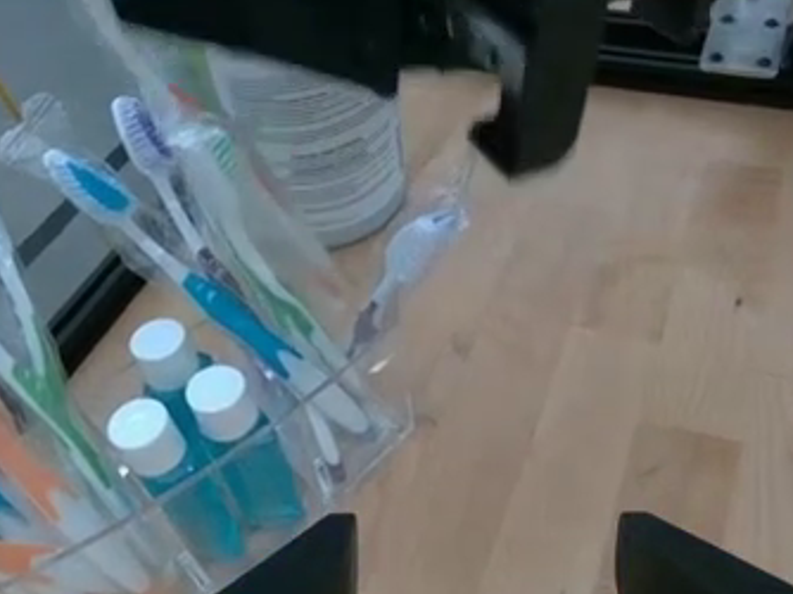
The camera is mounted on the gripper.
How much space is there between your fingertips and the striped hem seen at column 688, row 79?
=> No striped hem in this image
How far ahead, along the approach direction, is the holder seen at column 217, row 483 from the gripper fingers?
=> 17.4 cm
